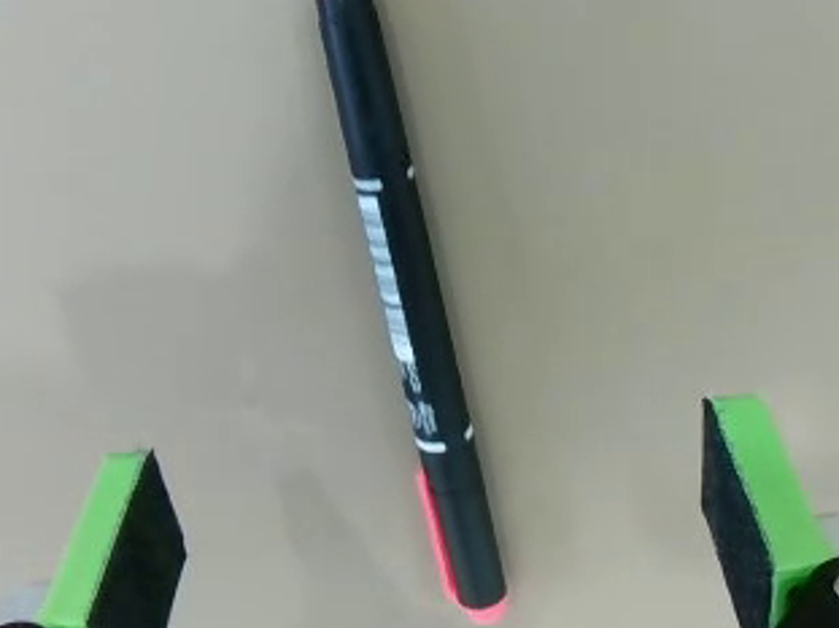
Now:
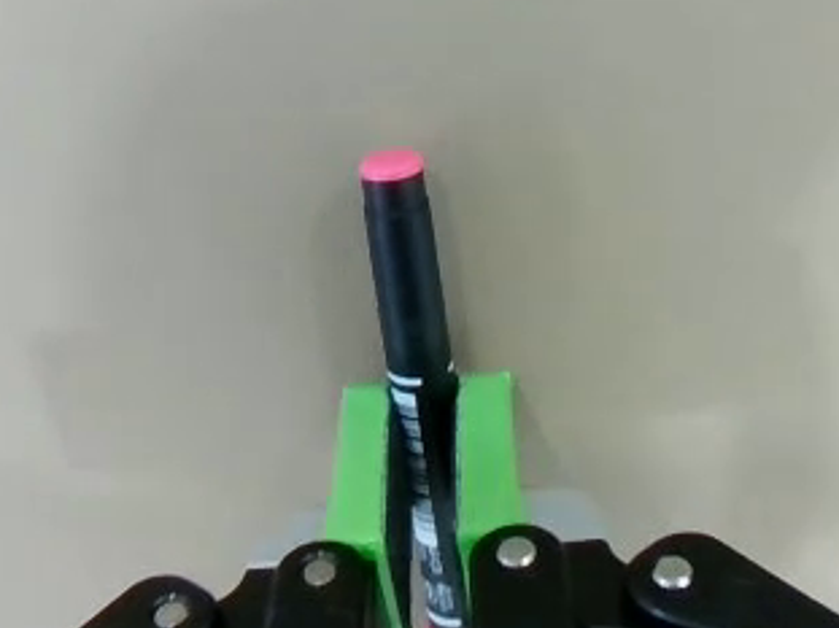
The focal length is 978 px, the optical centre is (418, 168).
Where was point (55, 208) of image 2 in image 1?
[173, 37]
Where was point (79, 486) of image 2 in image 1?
[179, 329]
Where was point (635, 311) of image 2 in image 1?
[729, 148]
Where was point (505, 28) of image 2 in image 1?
out of view
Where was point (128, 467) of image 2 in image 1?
[229, 307]
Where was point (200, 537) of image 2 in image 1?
[297, 385]
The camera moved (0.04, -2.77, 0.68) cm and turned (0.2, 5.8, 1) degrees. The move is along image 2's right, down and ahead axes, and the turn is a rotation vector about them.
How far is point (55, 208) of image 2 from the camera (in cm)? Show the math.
Same point in image 1: (173, 37)
Lens distortion: too large to triangulate
Depth by eye ≈ 15.2 cm
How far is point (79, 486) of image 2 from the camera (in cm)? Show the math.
Same point in image 1: (179, 329)
Lens distortion: too large to triangulate
Depth by eye ≈ 17.1 cm
